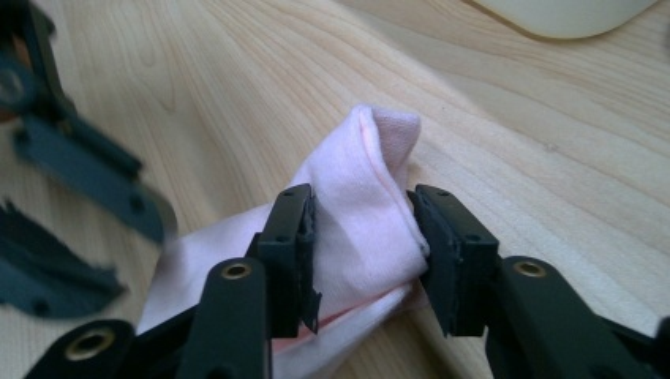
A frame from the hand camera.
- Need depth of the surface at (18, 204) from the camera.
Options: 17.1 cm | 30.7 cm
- 17.1 cm
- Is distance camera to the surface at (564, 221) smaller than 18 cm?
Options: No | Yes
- Yes
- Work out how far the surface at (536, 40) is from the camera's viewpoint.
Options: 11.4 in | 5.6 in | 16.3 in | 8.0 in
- 5.6 in
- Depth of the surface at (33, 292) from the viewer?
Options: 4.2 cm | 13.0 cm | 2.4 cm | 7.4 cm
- 7.4 cm
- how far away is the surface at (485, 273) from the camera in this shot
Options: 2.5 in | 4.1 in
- 2.5 in
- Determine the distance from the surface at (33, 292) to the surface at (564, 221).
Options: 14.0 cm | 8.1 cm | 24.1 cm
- 14.0 cm
